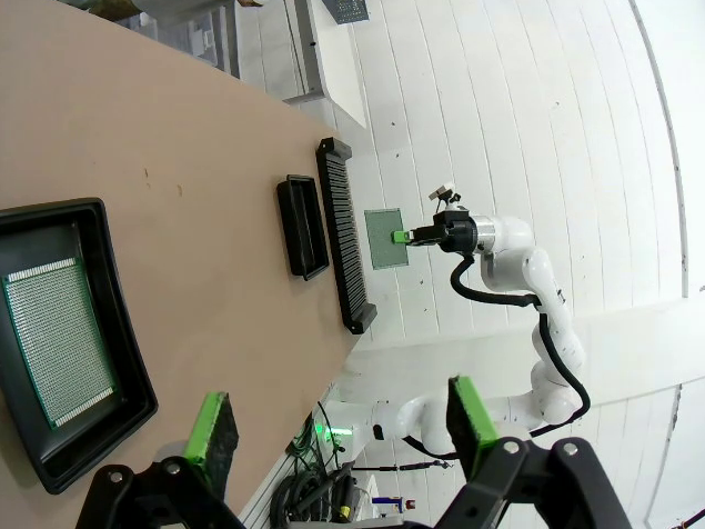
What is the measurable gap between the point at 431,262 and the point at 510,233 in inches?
49.69

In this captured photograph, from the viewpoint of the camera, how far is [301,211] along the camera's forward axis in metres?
0.770

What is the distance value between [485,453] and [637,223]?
2259 millimetres

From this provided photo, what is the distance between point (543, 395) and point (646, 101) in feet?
6.031

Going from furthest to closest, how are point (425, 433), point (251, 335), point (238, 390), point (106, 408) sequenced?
point (425, 433) → point (251, 335) → point (238, 390) → point (106, 408)

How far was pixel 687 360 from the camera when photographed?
5.617 feet

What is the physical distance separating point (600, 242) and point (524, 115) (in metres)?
0.774

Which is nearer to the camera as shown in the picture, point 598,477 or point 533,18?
point 598,477

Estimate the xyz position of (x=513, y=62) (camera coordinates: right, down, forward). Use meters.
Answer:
(0.831, -1.042, 1.782)

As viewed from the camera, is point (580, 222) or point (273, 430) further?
point (580, 222)

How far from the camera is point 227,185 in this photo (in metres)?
0.526

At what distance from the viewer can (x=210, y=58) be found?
193.0 centimetres

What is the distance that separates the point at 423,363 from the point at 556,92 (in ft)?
5.330

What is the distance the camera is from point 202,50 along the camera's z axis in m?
1.847

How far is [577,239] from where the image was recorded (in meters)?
1.868

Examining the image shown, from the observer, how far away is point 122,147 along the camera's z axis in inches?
13.21

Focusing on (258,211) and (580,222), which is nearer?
(258,211)

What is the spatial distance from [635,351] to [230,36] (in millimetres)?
3011

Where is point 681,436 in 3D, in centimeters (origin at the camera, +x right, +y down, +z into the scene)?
(217.4, 112.5, 182.7)

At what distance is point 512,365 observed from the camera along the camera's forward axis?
2.010 metres

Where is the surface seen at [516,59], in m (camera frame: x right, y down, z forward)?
(0.849, -1.061, 1.774)

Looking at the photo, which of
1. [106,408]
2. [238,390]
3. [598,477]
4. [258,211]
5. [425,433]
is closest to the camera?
[598,477]

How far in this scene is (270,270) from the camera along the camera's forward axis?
2.050 ft
